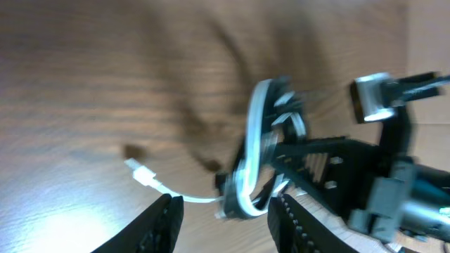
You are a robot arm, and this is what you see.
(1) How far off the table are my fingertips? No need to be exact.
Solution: Roughly 15 centimeters
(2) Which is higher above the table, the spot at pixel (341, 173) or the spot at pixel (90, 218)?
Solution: The spot at pixel (341, 173)
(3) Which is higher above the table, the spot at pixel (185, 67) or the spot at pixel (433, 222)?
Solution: The spot at pixel (433, 222)
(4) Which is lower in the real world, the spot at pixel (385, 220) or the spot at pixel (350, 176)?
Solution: The spot at pixel (350, 176)
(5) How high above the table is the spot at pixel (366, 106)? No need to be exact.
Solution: Roughly 14 centimeters
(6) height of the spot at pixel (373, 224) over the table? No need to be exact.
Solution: Roughly 16 centimeters
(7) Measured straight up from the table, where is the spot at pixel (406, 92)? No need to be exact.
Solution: Roughly 16 centimeters
